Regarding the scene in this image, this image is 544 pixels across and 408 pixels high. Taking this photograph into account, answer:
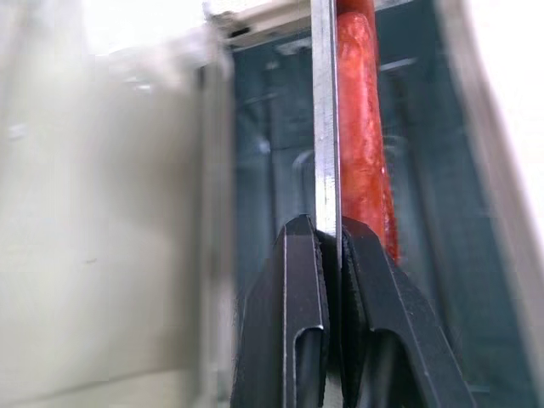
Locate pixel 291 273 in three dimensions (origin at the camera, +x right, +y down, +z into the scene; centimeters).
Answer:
(0.5, 1.3, 6.5)

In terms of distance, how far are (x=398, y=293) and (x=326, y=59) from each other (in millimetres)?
64

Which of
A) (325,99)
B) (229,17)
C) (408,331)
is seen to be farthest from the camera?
(229,17)

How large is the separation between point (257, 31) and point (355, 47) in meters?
0.135

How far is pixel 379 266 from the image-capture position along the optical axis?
0.218 feet

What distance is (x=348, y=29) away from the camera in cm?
11.7

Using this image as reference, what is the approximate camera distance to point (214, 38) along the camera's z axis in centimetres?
23.1

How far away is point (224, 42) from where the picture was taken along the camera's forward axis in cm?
23.2

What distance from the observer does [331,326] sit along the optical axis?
0.231ft

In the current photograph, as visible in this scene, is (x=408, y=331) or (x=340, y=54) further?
(x=340, y=54)

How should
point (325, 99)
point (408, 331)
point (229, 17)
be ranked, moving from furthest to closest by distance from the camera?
1. point (229, 17)
2. point (325, 99)
3. point (408, 331)

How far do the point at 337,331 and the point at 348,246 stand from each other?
0.018 metres

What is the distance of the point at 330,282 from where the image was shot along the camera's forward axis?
0.073 metres

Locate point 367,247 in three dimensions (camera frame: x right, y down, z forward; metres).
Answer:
(0.021, 0.009, 0.071)

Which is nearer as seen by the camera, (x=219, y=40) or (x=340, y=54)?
(x=340, y=54)

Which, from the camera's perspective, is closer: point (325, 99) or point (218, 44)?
point (325, 99)

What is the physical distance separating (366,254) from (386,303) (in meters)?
0.012

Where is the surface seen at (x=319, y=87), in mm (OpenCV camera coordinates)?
(14, -32, 92)

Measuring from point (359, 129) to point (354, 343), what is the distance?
0.215ft

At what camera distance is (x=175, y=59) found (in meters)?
0.234

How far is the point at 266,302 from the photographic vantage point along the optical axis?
2.44 inches

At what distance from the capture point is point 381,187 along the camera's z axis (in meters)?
0.100
